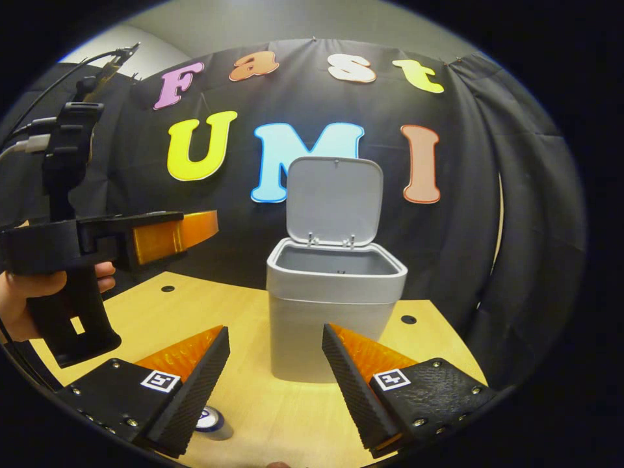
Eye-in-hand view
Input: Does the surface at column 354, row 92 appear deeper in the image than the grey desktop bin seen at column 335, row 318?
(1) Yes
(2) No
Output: (1)
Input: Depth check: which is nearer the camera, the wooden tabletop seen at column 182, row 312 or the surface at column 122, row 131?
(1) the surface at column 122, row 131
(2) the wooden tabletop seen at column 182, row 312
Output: (2)
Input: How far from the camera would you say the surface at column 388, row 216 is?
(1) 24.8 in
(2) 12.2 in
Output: (1)
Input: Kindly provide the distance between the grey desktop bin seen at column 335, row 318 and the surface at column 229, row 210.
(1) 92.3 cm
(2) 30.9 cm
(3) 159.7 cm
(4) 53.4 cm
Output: (4)
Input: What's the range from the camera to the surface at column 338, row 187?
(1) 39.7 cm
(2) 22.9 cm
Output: (1)
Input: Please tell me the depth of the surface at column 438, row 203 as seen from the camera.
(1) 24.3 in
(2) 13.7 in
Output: (1)
